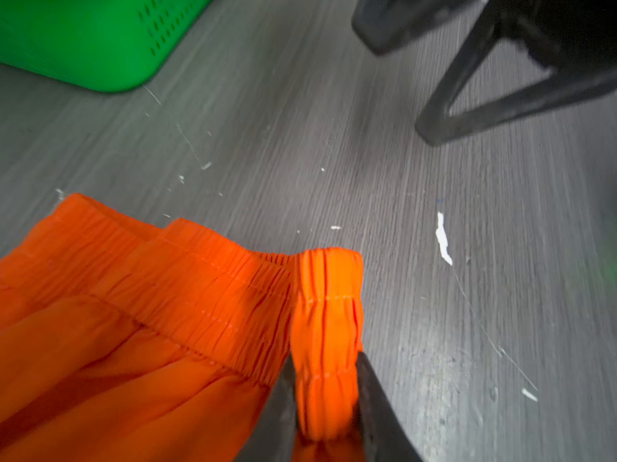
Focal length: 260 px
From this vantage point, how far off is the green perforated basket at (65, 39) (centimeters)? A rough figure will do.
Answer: 16 centimeters
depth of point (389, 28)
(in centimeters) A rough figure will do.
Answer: 6 centimeters
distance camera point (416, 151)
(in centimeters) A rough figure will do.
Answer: 19 centimeters
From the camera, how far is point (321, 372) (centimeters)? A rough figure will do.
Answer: 7 centimeters
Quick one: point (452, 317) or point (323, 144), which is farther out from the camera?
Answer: Point (323, 144)
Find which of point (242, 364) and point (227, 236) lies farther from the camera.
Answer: Point (227, 236)
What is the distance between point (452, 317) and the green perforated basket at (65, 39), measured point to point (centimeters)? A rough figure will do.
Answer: 27 centimeters
